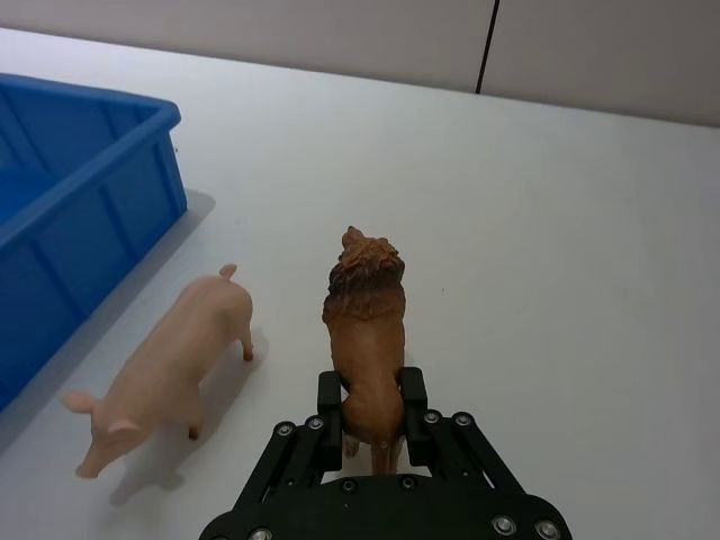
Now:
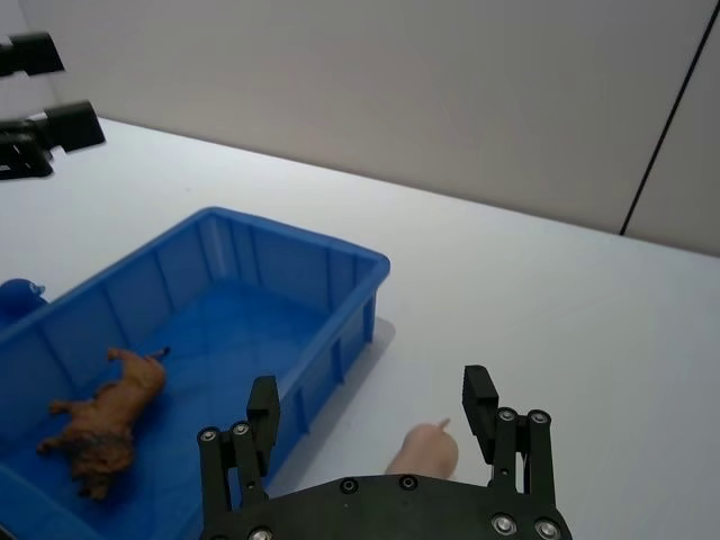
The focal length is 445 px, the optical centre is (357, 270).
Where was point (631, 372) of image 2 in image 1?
[472, 216]
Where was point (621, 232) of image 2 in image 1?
[477, 90]
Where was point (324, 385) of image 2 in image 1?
[103, 259]
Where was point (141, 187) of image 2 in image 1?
out of view
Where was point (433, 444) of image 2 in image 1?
[208, 293]
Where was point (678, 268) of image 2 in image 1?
[528, 119]
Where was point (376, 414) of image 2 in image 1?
[180, 289]
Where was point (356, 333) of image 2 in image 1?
[152, 199]
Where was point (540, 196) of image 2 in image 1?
[391, 57]
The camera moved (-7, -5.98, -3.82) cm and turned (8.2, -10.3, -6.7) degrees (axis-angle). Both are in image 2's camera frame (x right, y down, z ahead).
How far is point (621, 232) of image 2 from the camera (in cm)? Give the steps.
In image 1: (477, 90)
Lens distortion: small
Corrected for the turn = (477, 90) rotated by (-8.2, 10.3, 6.7) degrees = (578, 171)
Parallax in y = 171 - 232 = -61 px
Pixels from centre = 171 - 270 = -99 px
Depth = (focal length × move down - pixels from centre × move ahead) / parallax = (445 × (-5.98) - (-99) × (-3.82)) / (-61) = (-2661.1 - 378.18) / (-61) = -3039.28 / (-61) = 49.8 cm
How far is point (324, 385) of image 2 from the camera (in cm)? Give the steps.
In image 1: (103, 259)
Lens distortion: small
Corrected for the turn = (103, 259) rotated by (-8.2, 10.3, 6.7) degrees = (199, 298)
Parallax in x = 199 - 324 = -125 px
Pixels from centre = 199 - 357 = -158 px
Depth = (focal length × move right - pixels from centre × move ahead) / parallax = (445 × (-7) - (-158) × (-3.82)) / (-125) = (-3115 - 603.56) / (-125) = -3718.56 / (-125) = 29.7 cm
